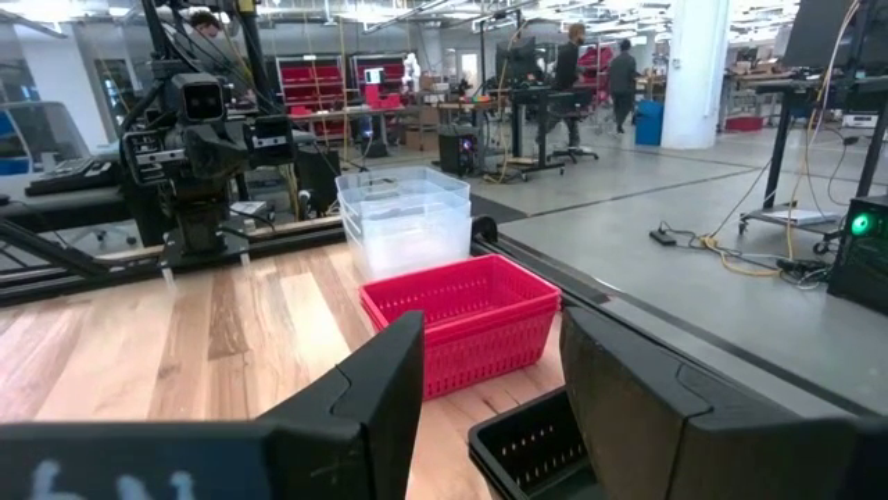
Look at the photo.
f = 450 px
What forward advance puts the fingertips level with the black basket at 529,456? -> 11.2cm
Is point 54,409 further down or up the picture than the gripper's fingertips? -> Down
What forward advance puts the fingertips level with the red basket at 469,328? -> 21.3cm
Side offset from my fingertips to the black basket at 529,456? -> Right by 3.5cm
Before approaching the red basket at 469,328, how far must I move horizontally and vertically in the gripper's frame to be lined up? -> Right by 0.3cm, down by 12.0cm
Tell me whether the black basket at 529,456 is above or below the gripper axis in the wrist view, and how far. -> Down by 14.9cm
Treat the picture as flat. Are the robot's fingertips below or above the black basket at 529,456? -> Above
